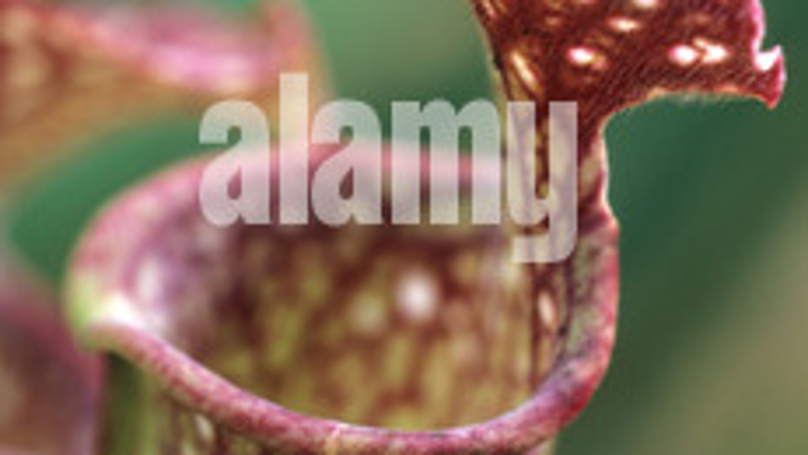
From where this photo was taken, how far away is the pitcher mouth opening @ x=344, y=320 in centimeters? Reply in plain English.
Roughly 16.8 centimetres.
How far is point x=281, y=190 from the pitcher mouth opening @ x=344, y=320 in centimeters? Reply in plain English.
I'd say 0.9 centimetres.
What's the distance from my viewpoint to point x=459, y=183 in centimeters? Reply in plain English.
The camera is 16.6 centimetres from point x=459, y=183.
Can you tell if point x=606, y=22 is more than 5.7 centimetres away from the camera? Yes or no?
yes
